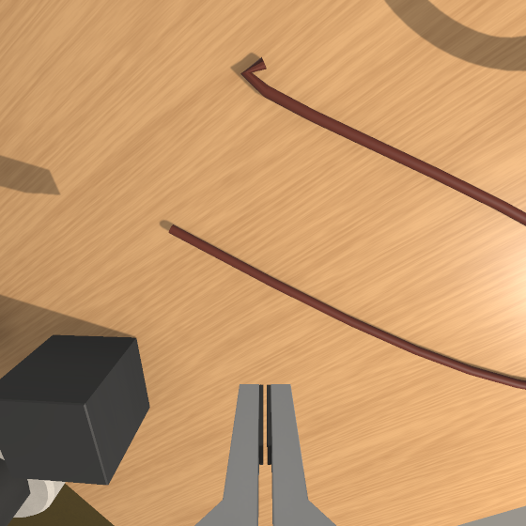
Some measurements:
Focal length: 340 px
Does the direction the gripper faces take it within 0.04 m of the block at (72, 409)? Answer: Nope.
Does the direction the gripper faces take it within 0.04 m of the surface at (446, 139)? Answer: Nope.
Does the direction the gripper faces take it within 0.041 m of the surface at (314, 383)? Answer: Nope.
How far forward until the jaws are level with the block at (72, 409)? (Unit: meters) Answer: Ignoring sideways offset, the block at (72, 409) is ahead of the fingertips along the tool axis by 0.032 m.
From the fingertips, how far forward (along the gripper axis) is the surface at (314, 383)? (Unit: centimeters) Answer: Moving straight along its axis, the tool tip reaches the level of the surface at (314, 383) after 7.1 cm.
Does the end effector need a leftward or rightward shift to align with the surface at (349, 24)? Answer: The lateral correction needed for the surface at (349, 24) is to the right.
